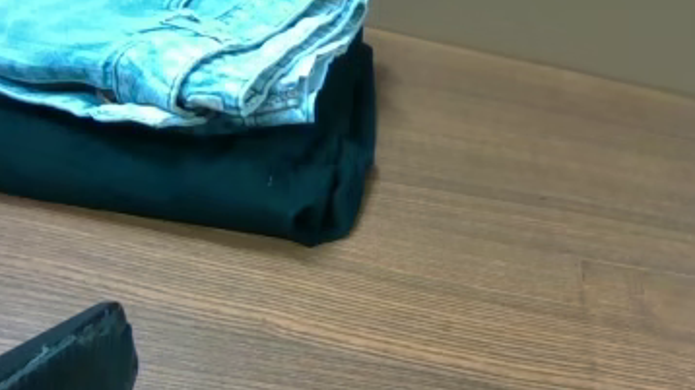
What's the fingertip-to-target distance if the target is the black garment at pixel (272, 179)?
A: 39.2cm
B: 26.1cm
C: 58.7cm
=> B
